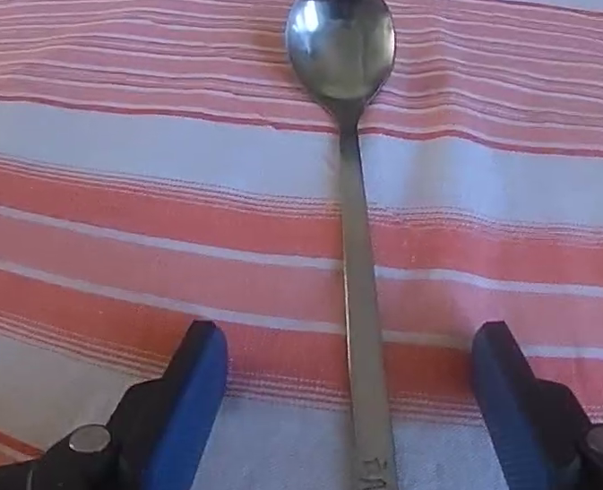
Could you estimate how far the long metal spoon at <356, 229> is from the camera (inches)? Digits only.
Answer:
5.6
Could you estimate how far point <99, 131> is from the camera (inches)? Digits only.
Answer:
6.6
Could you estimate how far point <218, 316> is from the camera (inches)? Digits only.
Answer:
5.2
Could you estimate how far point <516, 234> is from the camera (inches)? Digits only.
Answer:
5.4
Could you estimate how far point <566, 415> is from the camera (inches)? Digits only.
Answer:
3.2
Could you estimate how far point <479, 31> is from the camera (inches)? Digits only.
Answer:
7.1
